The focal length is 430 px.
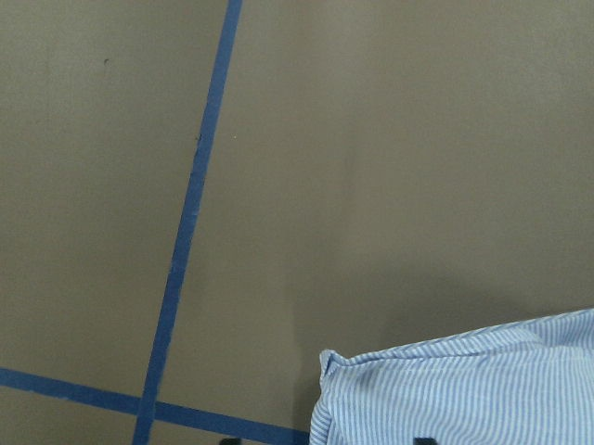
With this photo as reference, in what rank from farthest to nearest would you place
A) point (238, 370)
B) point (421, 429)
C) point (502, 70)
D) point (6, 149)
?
point (6, 149), point (502, 70), point (238, 370), point (421, 429)

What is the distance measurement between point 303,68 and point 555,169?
0.539 ft

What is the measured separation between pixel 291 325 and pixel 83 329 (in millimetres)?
126

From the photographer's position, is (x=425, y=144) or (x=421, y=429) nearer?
(x=421, y=429)

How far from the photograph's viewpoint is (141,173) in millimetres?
276

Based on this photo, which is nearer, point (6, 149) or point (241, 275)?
point (241, 275)

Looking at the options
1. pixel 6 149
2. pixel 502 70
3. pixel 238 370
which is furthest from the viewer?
pixel 6 149

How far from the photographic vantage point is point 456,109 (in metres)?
0.264

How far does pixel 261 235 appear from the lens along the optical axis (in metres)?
0.260

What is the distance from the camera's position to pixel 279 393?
24.2 centimetres

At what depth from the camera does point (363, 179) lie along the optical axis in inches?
10.28

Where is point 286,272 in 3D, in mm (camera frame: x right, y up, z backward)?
(-7, -28, -255)

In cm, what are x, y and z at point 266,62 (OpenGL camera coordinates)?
(-2.0, 10.7, -28.3)

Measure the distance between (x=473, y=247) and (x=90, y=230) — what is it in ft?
0.763

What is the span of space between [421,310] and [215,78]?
195mm

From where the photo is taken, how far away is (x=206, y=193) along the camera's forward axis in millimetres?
269

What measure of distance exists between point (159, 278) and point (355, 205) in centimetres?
12.7

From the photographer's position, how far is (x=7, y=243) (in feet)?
0.901

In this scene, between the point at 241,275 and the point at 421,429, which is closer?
the point at 421,429

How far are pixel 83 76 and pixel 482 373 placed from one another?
0.309m

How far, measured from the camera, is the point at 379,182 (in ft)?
0.853

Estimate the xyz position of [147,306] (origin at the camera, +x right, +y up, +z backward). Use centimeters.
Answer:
(-9.0, -4.9, -25.9)

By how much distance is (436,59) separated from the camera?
0.272 metres
